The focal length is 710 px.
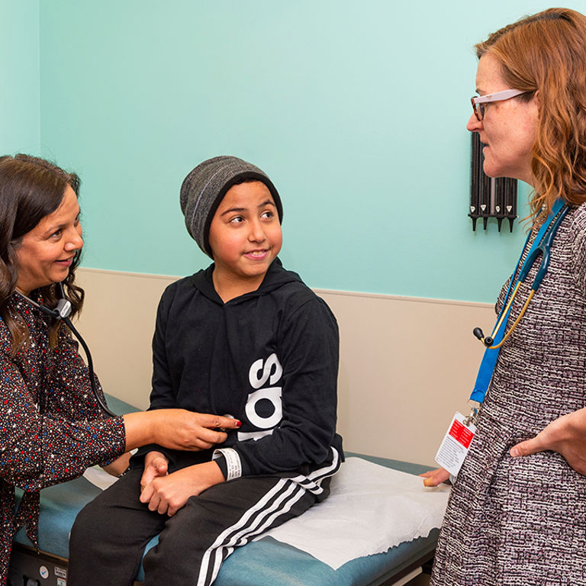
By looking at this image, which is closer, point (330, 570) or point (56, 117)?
point (330, 570)

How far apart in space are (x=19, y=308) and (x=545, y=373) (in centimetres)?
110

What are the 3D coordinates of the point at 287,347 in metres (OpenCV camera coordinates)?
(-0.01, 0.12, 1.61)

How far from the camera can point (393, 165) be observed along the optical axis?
2119 mm

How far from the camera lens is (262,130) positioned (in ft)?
7.72

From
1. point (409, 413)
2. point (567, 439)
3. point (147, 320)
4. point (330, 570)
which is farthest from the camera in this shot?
point (147, 320)

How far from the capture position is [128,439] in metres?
1.56

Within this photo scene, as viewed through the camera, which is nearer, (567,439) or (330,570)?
(567,439)

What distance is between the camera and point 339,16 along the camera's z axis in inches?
84.9

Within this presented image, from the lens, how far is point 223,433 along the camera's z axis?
160cm

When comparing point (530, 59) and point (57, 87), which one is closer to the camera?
point (530, 59)

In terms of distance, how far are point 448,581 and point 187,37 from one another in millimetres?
2003

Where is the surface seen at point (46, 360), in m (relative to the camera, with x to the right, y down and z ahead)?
(-0.58, 0.16, 1.66)

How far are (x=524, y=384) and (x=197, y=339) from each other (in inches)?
33.1

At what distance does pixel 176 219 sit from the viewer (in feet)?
8.46

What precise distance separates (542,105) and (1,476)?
4.10 ft

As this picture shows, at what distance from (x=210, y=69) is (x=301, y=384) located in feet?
4.35

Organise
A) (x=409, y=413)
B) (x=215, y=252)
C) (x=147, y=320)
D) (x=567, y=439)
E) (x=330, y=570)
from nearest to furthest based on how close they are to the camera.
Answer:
(x=567, y=439) < (x=330, y=570) < (x=215, y=252) < (x=409, y=413) < (x=147, y=320)

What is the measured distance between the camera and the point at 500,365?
1152 millimetres

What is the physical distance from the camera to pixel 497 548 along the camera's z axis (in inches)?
42.4

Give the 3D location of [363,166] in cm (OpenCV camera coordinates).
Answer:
(21, -38, 217)

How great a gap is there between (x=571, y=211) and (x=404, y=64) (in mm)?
1143

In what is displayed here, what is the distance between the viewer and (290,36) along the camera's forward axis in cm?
226
